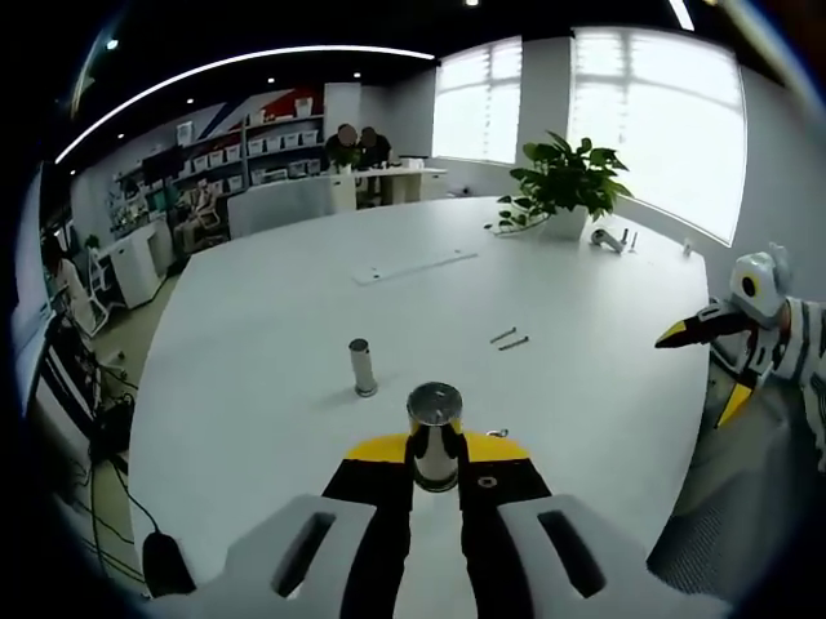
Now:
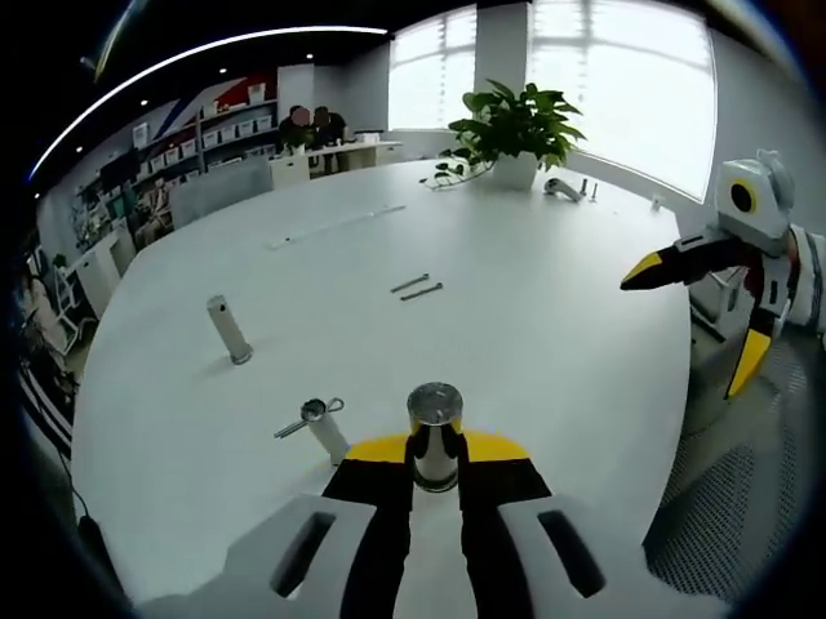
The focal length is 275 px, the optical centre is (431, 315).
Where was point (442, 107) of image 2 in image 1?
[486, 139]
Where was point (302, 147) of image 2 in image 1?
[349, 167]
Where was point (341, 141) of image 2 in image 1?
[386, 164]
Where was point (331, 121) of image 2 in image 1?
[376, 143]
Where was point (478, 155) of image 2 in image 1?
[538, 206]
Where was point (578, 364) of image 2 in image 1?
[625, 405]
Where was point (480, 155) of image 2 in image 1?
[540, 207]
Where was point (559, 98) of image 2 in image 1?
[611, 156]
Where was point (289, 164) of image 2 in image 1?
[336, 183]
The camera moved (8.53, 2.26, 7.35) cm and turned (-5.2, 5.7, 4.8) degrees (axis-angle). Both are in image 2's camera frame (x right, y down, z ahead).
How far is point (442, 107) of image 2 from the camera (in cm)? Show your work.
Match in image 1: (486, 139)
Lens distortion: too large to triangulate
Estimated depth ≈ 264.7 cm
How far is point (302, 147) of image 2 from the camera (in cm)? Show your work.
Match in image 1: (349, 167)
Lens distortion: too large to triangulate
Estimated depth ≈ 250.4 cm
